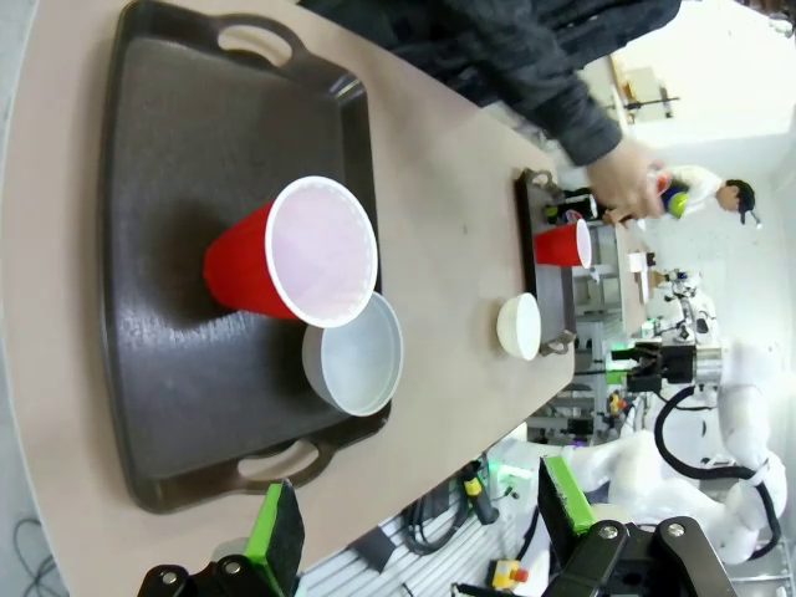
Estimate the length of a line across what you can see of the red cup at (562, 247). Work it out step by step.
Actual span ≈ 8.3 cm
Opposite edges: (561, 227), (564, 267)
Span in the image = √((564 - 561)² + (267 - 227)²) = 40 px
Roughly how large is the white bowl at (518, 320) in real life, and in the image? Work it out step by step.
Actual span ≈ 10.5 cm
Opposite edges: (518, 296), (518, 357)
Span in the image = 357 - 296 = 61 px
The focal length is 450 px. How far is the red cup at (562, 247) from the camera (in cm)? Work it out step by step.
Depth = focal length × actual span / span in the image = 450 × 8.3 / 40 = 93.4 cm
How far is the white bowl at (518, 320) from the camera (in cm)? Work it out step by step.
Depth = focal length × actual span / span in the image = 450 × 10.5 / 61 = 77.5 cm
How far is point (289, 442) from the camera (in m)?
0.410
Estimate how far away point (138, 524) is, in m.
0.281
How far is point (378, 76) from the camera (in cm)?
55.0
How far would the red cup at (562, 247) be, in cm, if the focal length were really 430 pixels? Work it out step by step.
Depth = focal length × actual span / span in the image = 430 × 8.3 / 40 = 89.2 cm
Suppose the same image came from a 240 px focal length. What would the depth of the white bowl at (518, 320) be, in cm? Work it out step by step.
Depth = focal length × actual span / span in the image = 240 × 10.5 / 61 = 41.3 cm
